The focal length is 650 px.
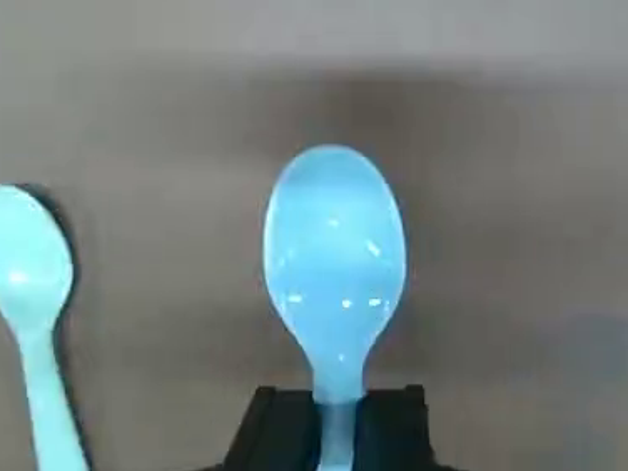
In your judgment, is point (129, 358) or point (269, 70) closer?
point (269, 70)

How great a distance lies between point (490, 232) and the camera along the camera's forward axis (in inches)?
9.00

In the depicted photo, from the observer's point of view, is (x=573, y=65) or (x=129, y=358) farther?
(x=129, y=358)

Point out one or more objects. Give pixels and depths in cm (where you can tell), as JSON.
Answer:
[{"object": "blue spoon", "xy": [334, 253]}, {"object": "green spoon", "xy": [25, 269], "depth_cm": 24.6}]

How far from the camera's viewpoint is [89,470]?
0.272 meters

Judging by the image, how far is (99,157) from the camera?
240mm

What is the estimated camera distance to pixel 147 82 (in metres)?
0.231

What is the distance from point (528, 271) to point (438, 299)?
35mm

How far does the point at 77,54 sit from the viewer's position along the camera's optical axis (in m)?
0.231

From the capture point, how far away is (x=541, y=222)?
0.739 ft

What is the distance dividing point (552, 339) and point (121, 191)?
6.62 inches

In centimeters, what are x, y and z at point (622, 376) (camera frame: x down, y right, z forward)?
(5.4, 11.7, 23.6)

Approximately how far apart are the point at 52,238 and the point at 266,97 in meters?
0.093

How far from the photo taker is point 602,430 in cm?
24.2

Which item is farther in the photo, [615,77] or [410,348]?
[410,348]

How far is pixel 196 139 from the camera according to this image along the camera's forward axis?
234mm

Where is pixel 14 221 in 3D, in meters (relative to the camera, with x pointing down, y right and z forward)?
(-0.005, -0.106, 0.242)

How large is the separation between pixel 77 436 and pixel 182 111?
0.137m
